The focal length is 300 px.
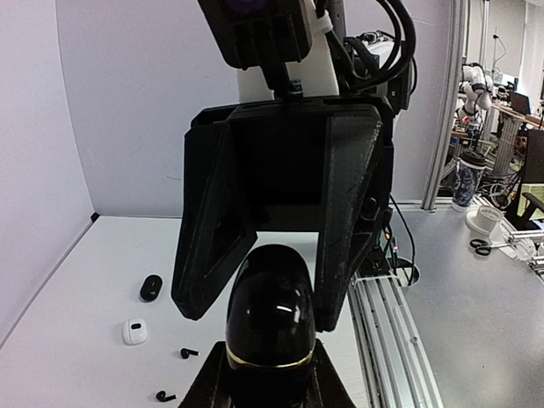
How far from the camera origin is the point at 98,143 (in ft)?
2.486

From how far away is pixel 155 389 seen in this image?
39.2 cm

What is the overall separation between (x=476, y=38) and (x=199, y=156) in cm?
343.8

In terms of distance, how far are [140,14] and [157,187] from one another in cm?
48.4

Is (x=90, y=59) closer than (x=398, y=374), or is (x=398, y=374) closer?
(x=398, y=374)

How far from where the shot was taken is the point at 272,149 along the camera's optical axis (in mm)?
139

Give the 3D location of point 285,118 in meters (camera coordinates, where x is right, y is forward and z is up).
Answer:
(0.006, 0.128, 0.037)

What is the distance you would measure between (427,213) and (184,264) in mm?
876

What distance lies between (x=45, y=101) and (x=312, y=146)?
0.788 m

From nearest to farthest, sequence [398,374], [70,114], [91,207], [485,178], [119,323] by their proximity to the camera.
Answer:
[398,374], [119,323], [70,114], [91,207], [485,178]

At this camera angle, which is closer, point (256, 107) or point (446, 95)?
point (256, 107)

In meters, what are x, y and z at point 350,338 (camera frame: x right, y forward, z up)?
(0.140, 0.486, -0.238)

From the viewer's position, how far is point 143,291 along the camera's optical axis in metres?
0.557

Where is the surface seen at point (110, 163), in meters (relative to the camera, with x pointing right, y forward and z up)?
(-0.476, 0.789, 0.120)

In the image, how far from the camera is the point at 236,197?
0.145 m

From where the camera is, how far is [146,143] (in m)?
0.761

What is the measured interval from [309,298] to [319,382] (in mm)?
23

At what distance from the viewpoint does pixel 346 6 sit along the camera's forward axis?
0.580 metres

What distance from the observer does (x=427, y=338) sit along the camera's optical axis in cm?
45.7

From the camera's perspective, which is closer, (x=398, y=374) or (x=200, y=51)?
(x=398, y=374)

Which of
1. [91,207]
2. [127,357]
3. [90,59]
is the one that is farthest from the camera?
[91,207]

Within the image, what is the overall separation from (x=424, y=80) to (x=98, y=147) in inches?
36.32

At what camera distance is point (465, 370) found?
1.263ft
